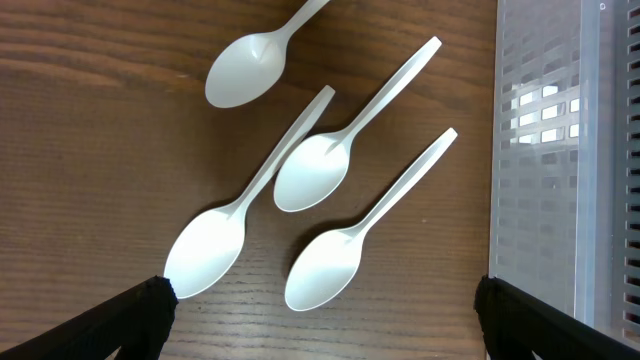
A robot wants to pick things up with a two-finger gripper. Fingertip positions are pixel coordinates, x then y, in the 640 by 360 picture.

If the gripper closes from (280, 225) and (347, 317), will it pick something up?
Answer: Yes

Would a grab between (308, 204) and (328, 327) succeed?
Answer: No

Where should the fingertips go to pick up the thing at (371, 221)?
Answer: [[303, 223], [362, 286]]

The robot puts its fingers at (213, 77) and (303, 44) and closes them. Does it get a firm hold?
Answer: No

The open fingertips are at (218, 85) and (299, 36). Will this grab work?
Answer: No

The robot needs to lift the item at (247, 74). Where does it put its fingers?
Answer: [[221, 35], [288, 95]]

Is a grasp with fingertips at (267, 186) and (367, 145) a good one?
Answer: No

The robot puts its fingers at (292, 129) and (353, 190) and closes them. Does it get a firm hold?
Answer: Yes

